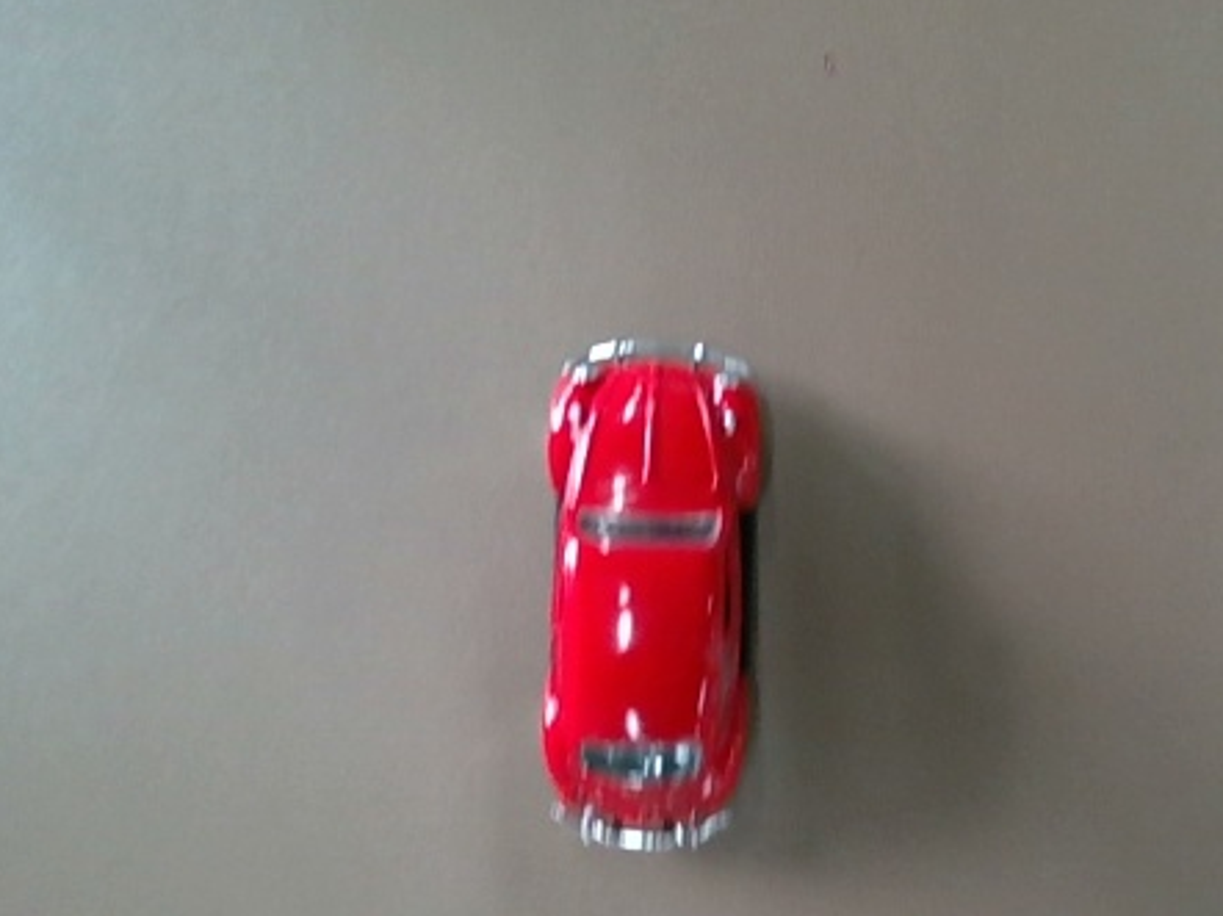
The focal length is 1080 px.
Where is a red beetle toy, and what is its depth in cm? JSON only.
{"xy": [648, 593], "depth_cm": 20.8}
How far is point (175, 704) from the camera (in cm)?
25.1
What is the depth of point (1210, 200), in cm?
25.6
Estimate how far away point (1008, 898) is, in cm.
26.4
